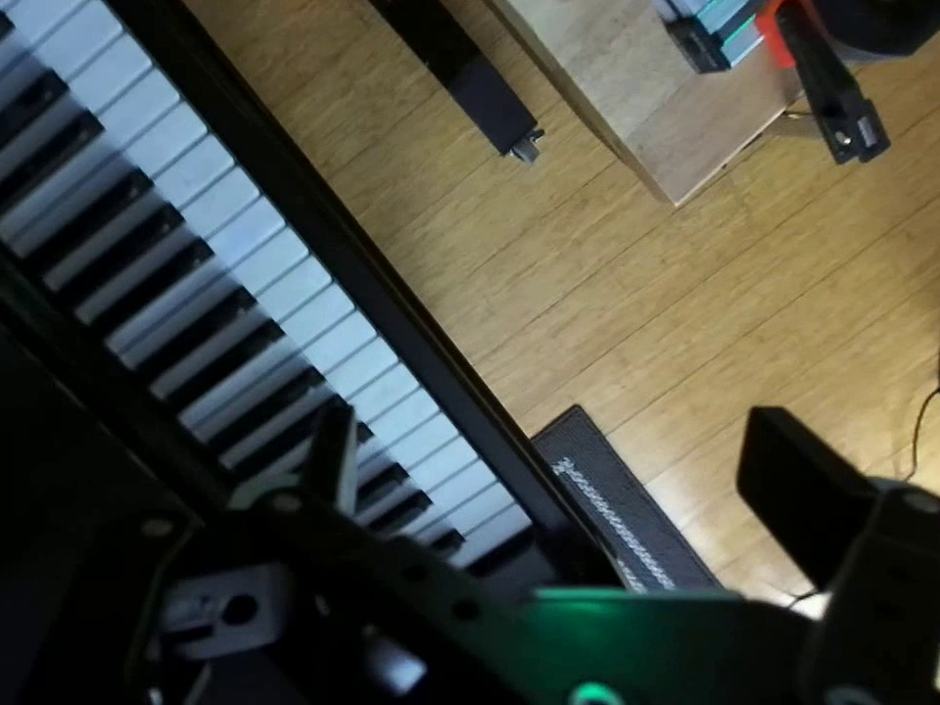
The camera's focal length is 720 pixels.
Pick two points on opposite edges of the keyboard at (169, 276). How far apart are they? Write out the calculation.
Real span ≈ 15.9 cm
Edge pixels: (101, 344), (275, 173)
Apparent span = sqrt((275 - 101)^2 + (344 - 173)^2) = 244 px
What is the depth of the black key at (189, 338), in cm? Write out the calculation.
Real span ≈ 9.2 cm
Edge pixels: (140, 375), (249, 294)
Apparent span = sqrt((249 - 140)^2 + (375 - 294)^2) = 136 px
Distance from the camera = focal length * real span / apparent span = 720 * 9.2 / 136 = 48.7 cm
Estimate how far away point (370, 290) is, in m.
0.482
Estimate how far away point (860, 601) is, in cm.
8.6
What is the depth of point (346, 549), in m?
0.097
